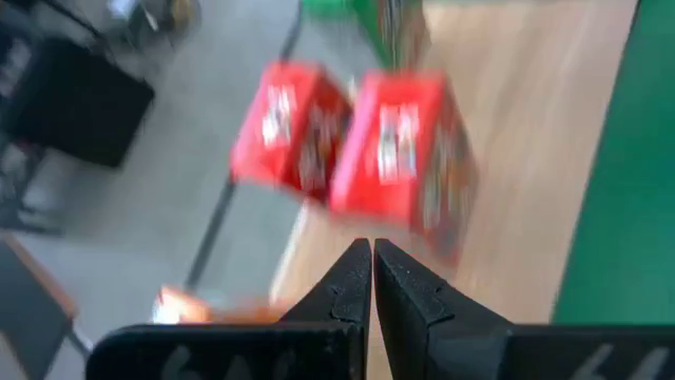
- distance from camera to the spot at 42,64? Round it. Spell it out.
- sixty-eight inches
- Depth to the spot at 473,202, please. Round it. Spell it out.
- ten inches
- Depth ordering question: the spot at 274,171 in front of the spot at 133,137 relative to the camera? (yes/no)
- yes
- What depth would a depth sensor at the camera report for the spot at 630,292? Round it. Spell it out.
- nine inches
- How far does the spot at 59,298 lie from the point of view of this shot? Round it. Spell it out.
- eighty-one inches
- Range to the spot at 637,147? Round it. Spell it out.
- ten inches
